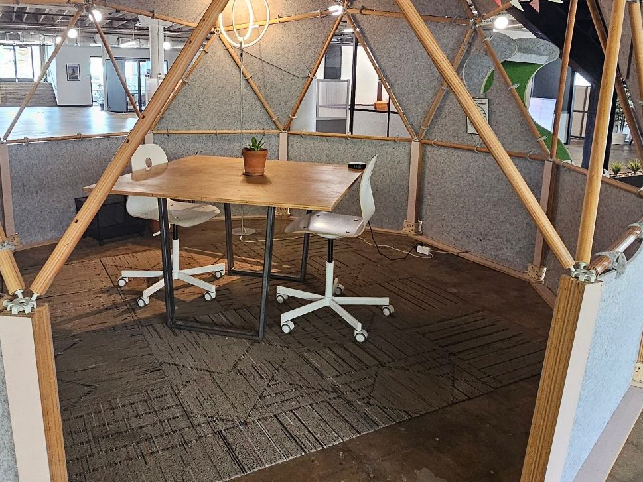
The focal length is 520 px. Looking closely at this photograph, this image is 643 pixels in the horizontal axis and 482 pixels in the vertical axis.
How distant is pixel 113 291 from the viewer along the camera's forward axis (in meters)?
4.25

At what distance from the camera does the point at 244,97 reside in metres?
6.26

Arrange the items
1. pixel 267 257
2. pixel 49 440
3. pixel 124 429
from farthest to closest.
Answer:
pixel 267 257 > pixel 124 429 > pixel 49 440

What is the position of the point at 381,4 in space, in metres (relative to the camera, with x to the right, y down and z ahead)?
(0.65, -2.67, 5.58)

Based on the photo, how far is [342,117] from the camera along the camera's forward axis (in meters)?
13.3

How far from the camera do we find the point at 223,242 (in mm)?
5687

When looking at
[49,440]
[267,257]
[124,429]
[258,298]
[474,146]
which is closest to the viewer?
[49,440]

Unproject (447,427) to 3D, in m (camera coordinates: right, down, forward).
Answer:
(0.63, 0.93, 2.85)

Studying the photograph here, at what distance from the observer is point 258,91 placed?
6.15 m

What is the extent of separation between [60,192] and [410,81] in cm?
403

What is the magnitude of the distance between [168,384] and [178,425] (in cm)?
38

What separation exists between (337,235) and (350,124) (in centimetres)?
388

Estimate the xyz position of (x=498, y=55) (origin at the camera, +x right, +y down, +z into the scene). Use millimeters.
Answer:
(1501, -1629, 4420)

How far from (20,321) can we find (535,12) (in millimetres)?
6013

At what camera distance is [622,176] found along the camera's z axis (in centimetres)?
611

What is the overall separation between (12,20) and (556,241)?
17.9 metres

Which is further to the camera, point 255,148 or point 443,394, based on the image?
point 255,148

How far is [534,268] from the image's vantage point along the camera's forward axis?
15.6 ft

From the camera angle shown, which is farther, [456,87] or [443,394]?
[443,394]

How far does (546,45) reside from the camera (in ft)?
11.9

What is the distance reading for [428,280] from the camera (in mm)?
4743

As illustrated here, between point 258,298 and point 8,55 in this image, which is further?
point 8,55

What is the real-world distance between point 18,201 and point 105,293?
185cm
